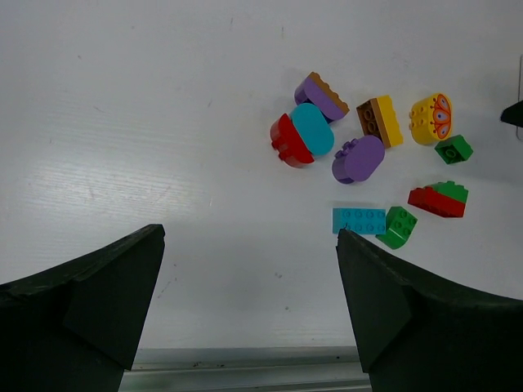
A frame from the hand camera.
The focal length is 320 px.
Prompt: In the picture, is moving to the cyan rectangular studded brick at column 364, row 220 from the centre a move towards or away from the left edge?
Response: Away from

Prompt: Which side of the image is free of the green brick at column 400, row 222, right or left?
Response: Left

